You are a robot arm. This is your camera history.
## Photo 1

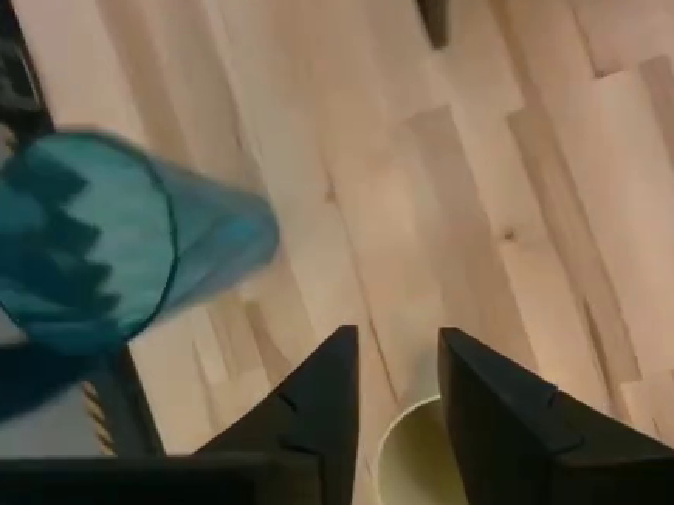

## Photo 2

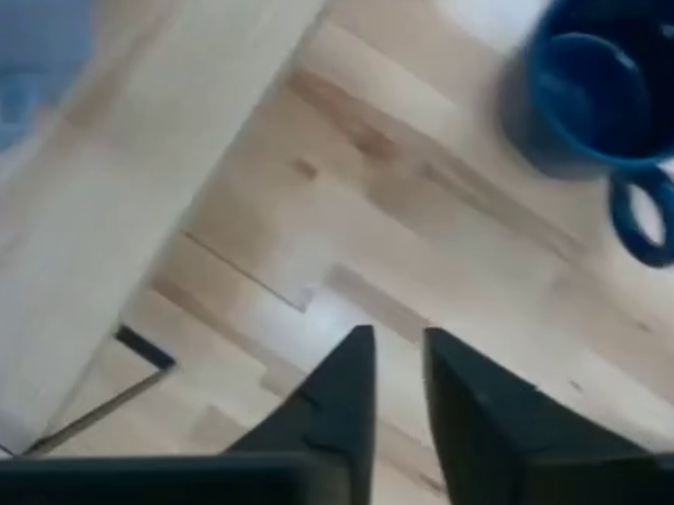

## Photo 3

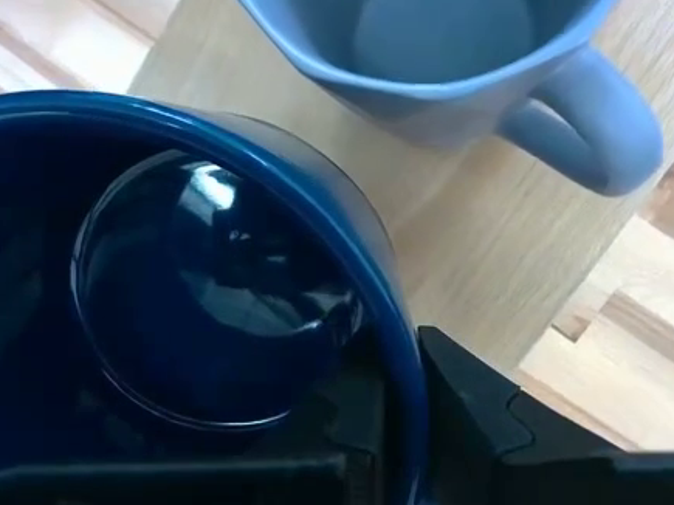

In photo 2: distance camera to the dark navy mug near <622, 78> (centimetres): 32
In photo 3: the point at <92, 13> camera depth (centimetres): 39
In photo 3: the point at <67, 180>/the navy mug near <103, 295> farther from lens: navy mug near <103, 295>
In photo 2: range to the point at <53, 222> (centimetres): 21
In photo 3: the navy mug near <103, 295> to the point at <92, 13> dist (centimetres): 32
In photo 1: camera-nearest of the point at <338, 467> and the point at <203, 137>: point at <338, 467>
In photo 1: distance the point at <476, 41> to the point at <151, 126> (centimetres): 23
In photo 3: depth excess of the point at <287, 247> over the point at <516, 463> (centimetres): 10
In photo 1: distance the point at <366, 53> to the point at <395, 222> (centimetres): 11
